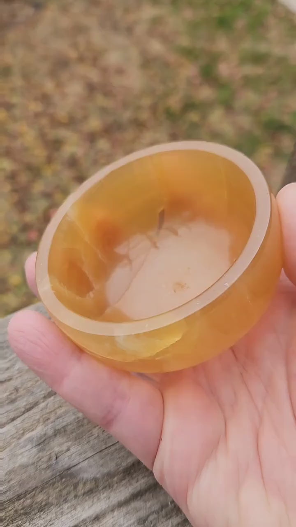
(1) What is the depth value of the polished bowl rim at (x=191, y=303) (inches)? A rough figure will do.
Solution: 9 inches, roughly.
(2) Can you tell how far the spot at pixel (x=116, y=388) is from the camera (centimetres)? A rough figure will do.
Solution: Roughly 24 centimetres from the viewpoint.
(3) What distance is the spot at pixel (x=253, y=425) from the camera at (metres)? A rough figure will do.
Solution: Roughly 0.24 metres from the viewpoint.
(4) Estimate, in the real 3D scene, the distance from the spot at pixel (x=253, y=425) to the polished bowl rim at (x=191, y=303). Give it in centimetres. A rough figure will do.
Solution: roughly 4 centimetres
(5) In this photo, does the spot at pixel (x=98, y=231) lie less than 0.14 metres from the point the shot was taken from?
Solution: no
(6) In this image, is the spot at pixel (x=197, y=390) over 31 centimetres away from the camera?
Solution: no
